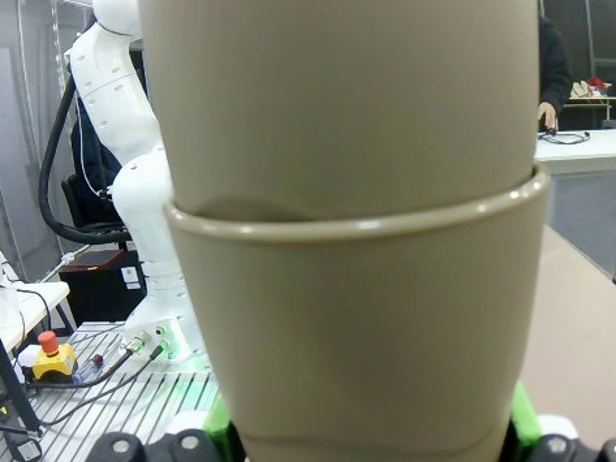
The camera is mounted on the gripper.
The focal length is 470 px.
Of the point at (472,281) and the point at (124,301), the camera is closer to the point at (472,281).
Of the point at (0,70) and the point at (224,40), the camera is closer to the point at (224,40).
Along the camera's viewing axis, the point at (507,388) is 78mm out.
